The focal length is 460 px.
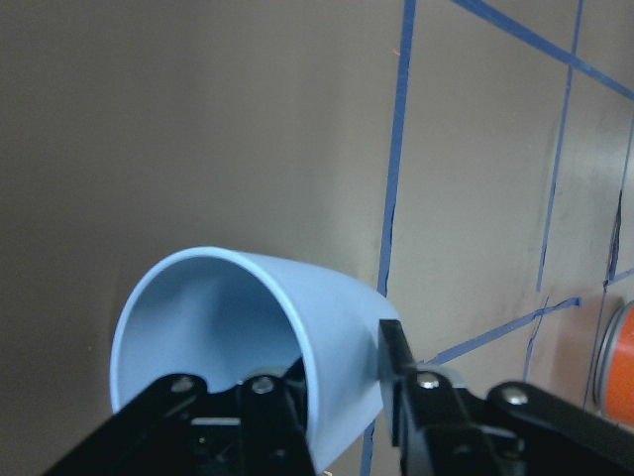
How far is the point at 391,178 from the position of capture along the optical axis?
269 millimetres

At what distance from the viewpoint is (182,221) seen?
185mm

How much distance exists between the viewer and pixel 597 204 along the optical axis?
530 mm

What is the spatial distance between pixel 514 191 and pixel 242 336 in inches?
10.76

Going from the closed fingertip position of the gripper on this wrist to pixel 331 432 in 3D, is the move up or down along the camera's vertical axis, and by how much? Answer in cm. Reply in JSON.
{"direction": "down", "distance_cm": 1.8}

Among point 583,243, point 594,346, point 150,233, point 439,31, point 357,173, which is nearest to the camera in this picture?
point 150,233

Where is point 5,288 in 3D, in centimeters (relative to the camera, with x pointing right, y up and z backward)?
(-10.2, -1.7, -14.8)

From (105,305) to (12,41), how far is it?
0.091 m

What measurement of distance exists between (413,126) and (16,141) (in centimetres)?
20.1

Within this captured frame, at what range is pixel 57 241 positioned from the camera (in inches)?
6.14

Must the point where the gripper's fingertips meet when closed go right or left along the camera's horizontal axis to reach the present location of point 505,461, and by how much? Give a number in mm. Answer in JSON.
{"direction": "right", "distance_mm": 26}

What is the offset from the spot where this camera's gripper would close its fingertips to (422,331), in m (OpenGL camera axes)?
(0.056, -0.027, -0.162)

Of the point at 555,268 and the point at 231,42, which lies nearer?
the point at 231,42

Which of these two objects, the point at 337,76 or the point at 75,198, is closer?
the point at 75,198

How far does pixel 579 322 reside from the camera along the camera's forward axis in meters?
0.561

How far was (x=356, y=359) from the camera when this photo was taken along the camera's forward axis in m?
0.147

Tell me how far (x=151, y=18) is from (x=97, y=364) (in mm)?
127

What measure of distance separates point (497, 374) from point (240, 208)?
12.75 inches

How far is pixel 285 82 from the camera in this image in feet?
0.678

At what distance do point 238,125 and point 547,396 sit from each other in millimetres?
149

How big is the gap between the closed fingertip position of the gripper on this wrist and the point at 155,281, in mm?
75

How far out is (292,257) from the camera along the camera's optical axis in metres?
0.228

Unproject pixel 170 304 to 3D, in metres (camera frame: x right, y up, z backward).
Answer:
(-0.057, -0.025, -0.172)

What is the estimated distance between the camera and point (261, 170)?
206 millimetres

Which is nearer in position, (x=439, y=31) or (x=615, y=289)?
(x=439, y=31)

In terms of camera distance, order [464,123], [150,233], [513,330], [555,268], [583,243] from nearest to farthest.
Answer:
[150,233]
[464,123]
[513,330]
[555,268]
[583,243]

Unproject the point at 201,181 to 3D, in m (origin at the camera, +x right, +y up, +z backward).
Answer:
(-0.050, 0.022, -0.188)
